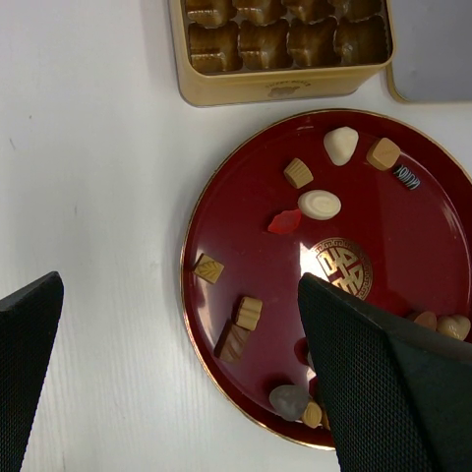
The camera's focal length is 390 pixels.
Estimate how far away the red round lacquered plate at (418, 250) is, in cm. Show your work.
True size ~ 29.7 cm
Edge pixels: (197, 352), (469, 179)
Apparent size = sqrt((469 - 197)**2 + (352 - 179)**2) = 322 px
Depth = focal length * true size / apparent size = 390 * 29.7 / 322 = 36.0 cm
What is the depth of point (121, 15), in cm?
35.7
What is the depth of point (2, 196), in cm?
33.6
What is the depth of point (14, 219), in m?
0.34
